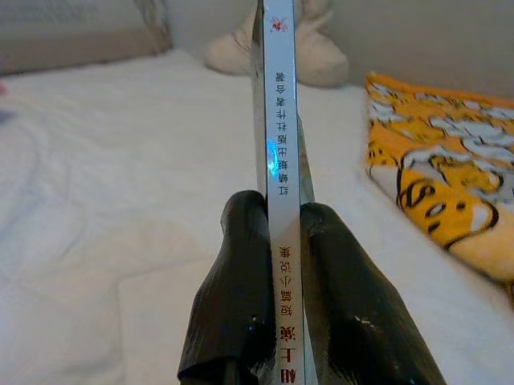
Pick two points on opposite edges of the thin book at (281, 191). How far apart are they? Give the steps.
Real size ≈ 1.0 cm
Opposite edges: (263, 193), (300, 191)
Size in the image = √((300 − 263)² + (193 − 191)²) = 37 px
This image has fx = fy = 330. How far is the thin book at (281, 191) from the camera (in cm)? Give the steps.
Distance from the camera = focal length × real size ÷ size in the image = 330 × 1.0 ÷ 37 = 8.9 cm
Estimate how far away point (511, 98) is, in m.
0.986
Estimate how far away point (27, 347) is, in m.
0.221
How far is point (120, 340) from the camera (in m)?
0.232
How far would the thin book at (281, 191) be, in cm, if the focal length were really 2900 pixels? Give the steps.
Distance from the camera = focal length × real size ÷ size in the image = 2900 × 1.0 ÷ 37 = 78.4 cm
